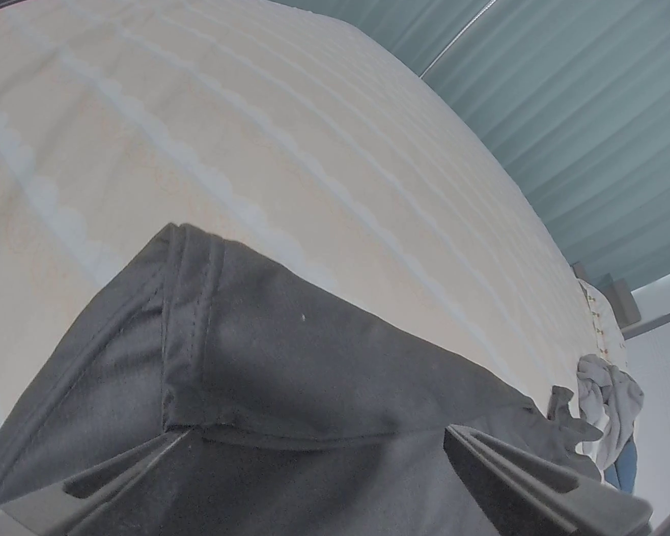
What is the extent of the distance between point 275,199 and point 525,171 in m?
1.50

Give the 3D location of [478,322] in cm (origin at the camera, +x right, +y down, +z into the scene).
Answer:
(13.8, 4.9, 23.2)

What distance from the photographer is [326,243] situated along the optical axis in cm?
16.8

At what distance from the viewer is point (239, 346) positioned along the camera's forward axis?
10.0 cm

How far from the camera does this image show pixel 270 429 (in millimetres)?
91

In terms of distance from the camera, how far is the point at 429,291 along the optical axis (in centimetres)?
20.6

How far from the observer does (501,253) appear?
1.193 ft

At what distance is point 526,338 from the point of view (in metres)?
0.29

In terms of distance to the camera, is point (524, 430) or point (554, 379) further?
point (554, 379)

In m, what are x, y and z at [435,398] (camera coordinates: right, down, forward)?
(0.063, 0.078, 0.144)

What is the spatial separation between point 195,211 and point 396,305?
0.14m

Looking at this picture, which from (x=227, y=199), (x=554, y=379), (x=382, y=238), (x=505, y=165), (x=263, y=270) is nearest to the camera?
(x=263, y=270)

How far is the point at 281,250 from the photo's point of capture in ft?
0.48

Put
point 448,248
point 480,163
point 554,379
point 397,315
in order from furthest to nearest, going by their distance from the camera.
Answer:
point 480,163
point 554,379
point 448,248
point 397,315

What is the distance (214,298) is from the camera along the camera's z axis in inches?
4.10

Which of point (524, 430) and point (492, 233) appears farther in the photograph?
point (492, 233)

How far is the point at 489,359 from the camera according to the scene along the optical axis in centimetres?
21.7

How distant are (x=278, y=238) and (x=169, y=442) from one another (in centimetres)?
11.4

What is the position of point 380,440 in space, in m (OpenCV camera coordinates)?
(0.024, 0.087, 0.116)

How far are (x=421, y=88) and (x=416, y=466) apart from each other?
937 millimetres

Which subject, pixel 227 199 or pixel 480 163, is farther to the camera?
pixel 480 163

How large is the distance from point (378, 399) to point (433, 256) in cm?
15.2

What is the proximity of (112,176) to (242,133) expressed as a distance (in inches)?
3.74
